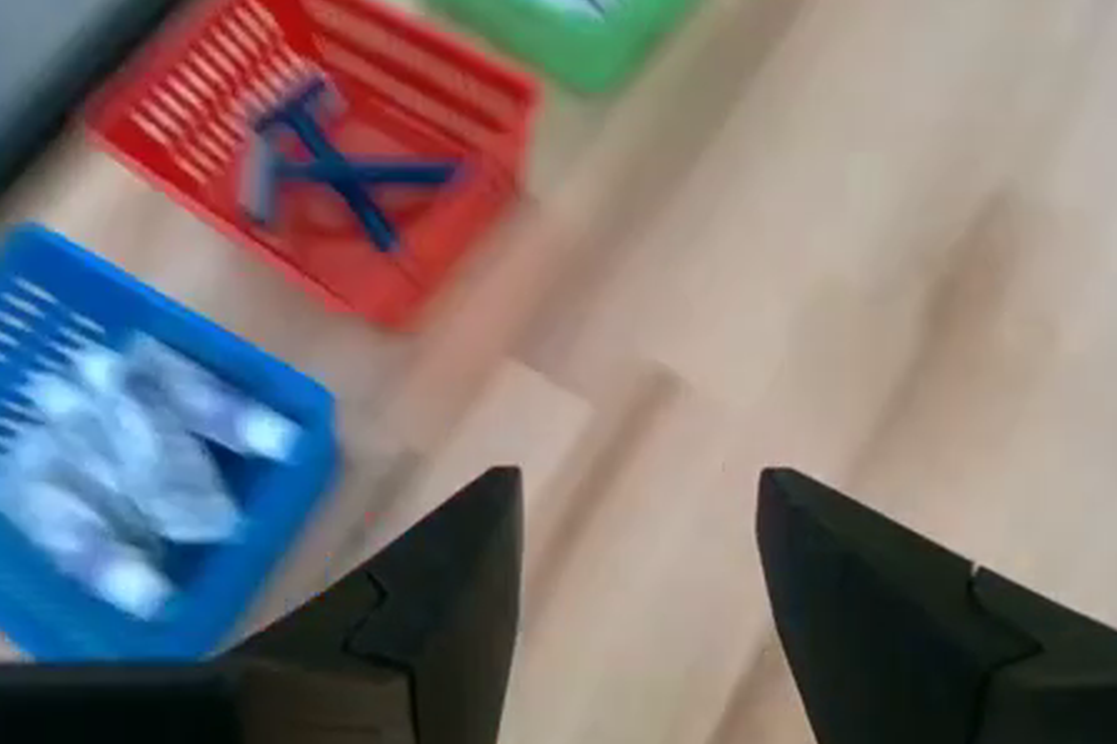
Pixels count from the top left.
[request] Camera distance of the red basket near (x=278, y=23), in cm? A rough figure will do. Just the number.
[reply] 35
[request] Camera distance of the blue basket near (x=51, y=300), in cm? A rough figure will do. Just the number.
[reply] 32
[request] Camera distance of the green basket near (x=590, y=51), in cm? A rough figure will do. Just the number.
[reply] 33
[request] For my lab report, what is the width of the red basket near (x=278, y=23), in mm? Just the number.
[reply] 153
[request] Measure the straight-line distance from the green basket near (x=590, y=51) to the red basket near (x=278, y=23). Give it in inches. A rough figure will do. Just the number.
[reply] 6
